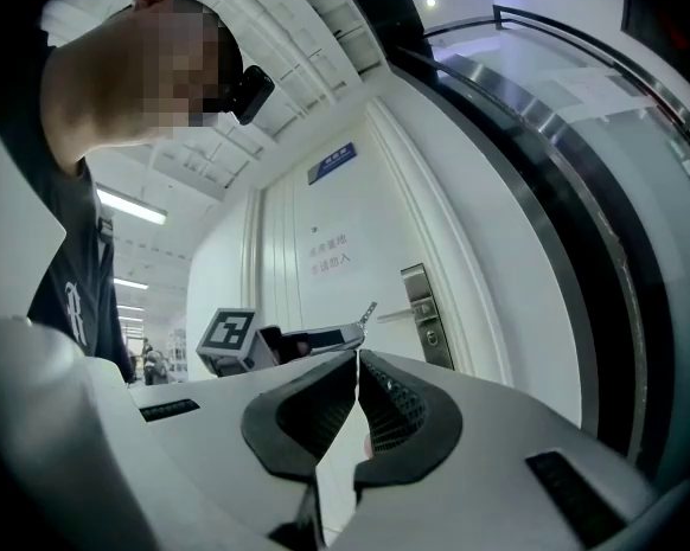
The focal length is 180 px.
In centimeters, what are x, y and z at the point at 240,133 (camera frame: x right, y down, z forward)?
(-89.8, -118.0, 112.9)

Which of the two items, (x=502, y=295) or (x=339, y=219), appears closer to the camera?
(x=502, y=295)

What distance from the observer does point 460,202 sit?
1.394 feet

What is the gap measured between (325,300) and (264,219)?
0.702 meters

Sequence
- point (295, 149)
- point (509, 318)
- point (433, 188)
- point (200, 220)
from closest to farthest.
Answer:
point (509, 318), point (433, 188), point (295, 149), point (200, 220)

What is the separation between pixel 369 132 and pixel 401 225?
22.36 inches

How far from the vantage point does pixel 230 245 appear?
1150mm

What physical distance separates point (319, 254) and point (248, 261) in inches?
19.43

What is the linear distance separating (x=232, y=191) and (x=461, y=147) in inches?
72.57

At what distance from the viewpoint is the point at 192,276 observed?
161.8cm

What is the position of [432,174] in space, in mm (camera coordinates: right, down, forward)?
(263, -302, 459)

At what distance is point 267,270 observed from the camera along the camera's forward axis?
88.6 cm

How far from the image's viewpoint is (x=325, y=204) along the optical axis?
2.482ft

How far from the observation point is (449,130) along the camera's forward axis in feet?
1.542

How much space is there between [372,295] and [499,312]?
13.78 inches

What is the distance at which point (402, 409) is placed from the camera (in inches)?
2.62

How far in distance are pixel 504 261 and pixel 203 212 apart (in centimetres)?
273.4

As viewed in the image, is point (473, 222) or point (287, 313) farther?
point (287, 313)

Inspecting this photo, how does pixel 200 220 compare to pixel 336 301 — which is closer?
pixel 336 301

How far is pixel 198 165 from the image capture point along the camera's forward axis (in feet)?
4.354

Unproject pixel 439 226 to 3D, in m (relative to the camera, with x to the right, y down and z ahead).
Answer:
(0.254, -0.129, 0.436)

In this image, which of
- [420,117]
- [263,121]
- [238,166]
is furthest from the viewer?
[238,166]

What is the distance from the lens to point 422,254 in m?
0.494
